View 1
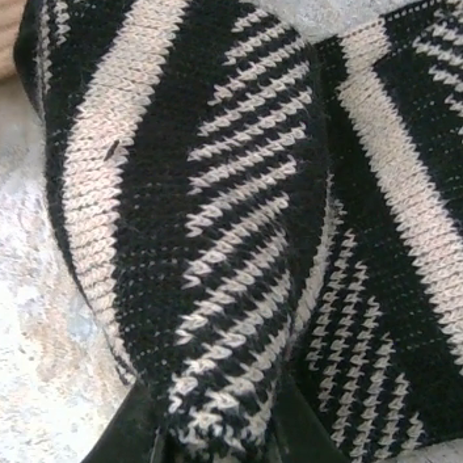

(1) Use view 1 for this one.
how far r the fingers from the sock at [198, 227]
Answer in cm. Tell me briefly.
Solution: About 3.6 cm.
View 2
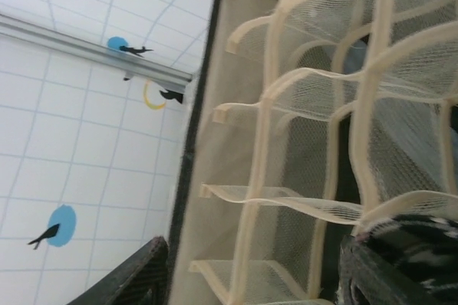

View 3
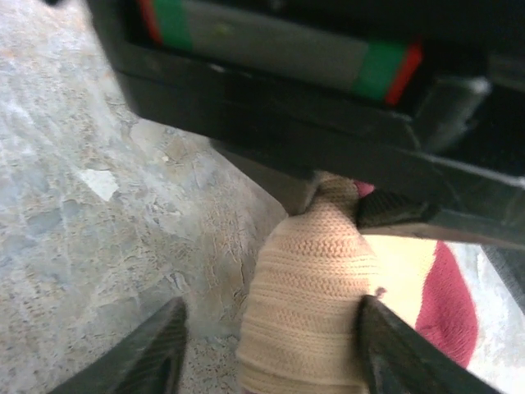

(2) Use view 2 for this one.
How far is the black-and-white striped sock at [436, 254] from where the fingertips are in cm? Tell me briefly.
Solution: Looks like 5.7 cm.
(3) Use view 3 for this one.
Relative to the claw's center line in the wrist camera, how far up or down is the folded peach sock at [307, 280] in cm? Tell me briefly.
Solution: I'd say 1.4 cm up.
